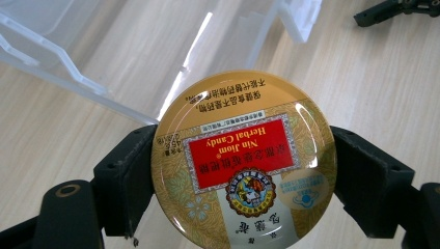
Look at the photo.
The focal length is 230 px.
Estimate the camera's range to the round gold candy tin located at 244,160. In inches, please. I'd estimate 3.1 in.
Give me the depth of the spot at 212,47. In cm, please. About 26.3 cm.
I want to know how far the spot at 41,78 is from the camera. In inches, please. It's 10.0 in away.
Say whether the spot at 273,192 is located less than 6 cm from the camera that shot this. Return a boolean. False
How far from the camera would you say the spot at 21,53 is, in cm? It's about 16.2 cm away.
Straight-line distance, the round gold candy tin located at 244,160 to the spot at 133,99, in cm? 20.2 cm or so.
